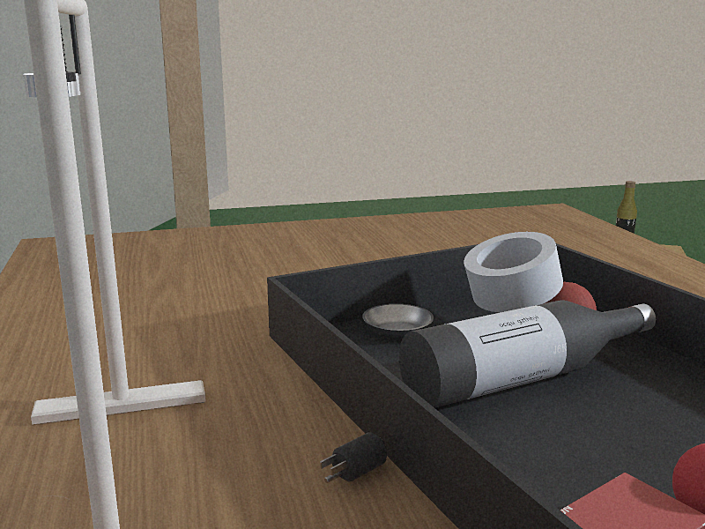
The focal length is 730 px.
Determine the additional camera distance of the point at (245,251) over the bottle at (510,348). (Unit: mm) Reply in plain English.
Along the optical axis, the point at (245,251) is offset behind the bottle at (510,348) by 510 mm.
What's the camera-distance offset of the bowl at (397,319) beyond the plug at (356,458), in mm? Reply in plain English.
From the camera, the bowl at (397,319) is more distant than the plug at (356,458) by 317 mm.
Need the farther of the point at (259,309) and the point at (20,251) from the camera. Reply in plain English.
For the point at (259,309) versus the point at (20,251), the deeper object is the point at (20,251).
